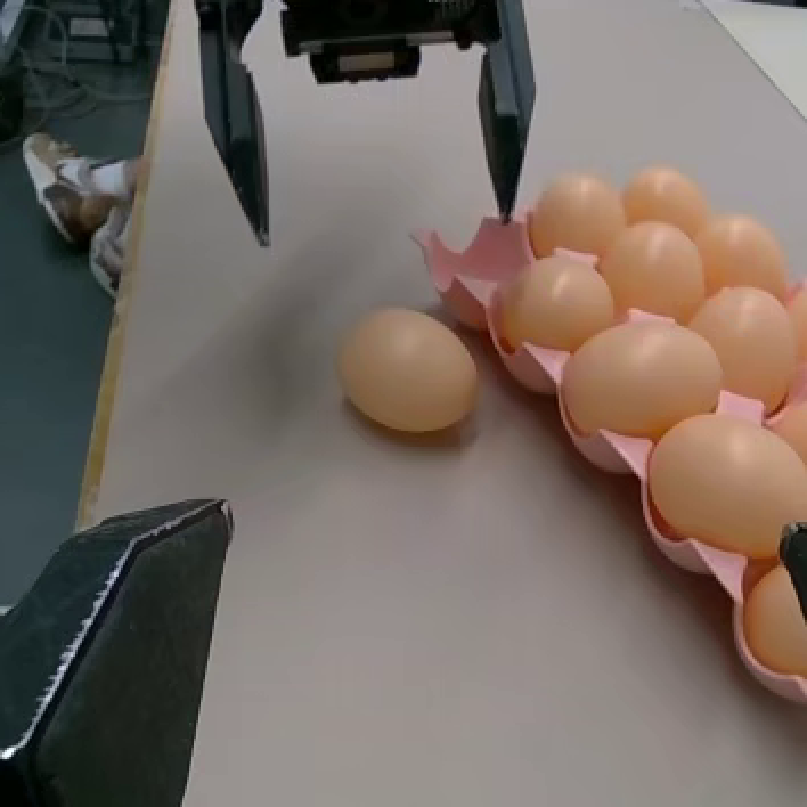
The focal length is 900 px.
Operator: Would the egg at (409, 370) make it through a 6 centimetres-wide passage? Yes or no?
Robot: Yes
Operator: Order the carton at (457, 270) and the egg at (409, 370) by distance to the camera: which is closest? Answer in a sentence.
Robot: I'd say the egg.
